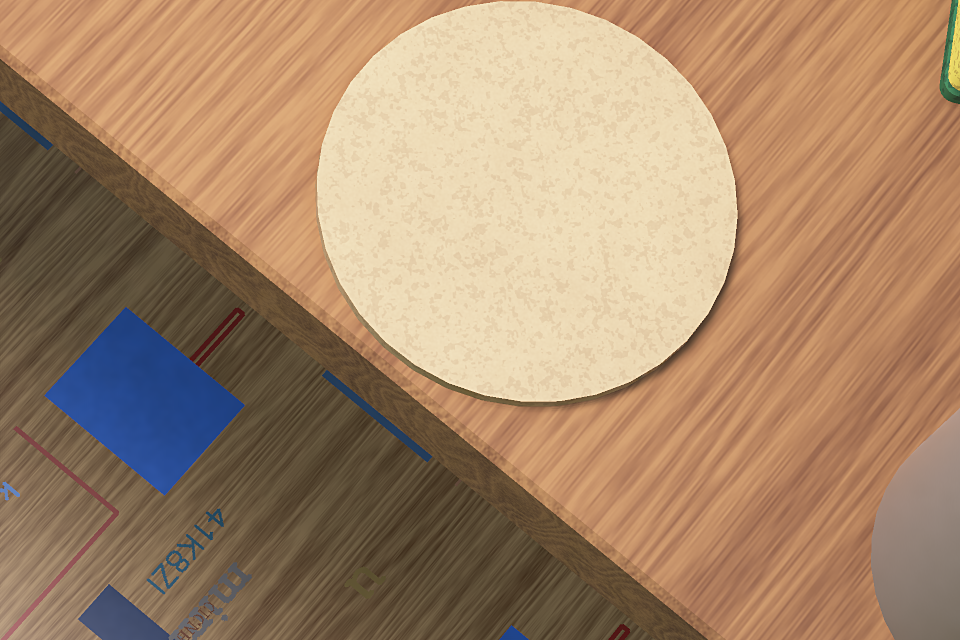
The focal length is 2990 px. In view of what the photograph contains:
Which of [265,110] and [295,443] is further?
[295,443]

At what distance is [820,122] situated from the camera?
0.695 m

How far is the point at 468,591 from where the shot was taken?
1391 millimetres

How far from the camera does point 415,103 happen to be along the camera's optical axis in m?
0.677

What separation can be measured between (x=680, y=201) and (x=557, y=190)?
28 mm

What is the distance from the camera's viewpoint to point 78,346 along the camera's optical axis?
1399 millimetres

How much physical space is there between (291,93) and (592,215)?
0.242 feet

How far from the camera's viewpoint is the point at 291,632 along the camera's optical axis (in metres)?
1.373

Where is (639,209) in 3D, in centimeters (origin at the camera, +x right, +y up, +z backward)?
(3.6, 2.5, -67.8)

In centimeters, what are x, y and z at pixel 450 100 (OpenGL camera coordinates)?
(-0.7, 5.0, -67.9)

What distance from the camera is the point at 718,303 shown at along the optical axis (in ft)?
2.223

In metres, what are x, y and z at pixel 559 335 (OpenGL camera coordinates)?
(0.018, -0.003, -0.666)

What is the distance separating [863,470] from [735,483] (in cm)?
3.0

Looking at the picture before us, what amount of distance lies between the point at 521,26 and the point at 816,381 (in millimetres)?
106

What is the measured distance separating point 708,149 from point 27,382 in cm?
75.6

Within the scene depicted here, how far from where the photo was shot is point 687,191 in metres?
0.681

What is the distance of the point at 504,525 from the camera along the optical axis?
1.403 m

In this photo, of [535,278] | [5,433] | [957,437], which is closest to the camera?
[957,437]

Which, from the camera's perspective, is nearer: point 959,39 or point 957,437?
point 957,437

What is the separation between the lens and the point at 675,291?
673mm

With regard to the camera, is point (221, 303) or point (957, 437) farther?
point (221, 303)

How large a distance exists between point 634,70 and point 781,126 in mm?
37

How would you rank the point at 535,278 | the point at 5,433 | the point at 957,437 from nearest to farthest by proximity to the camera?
the point at 957,437, the point at 535,278, the point at 5,433
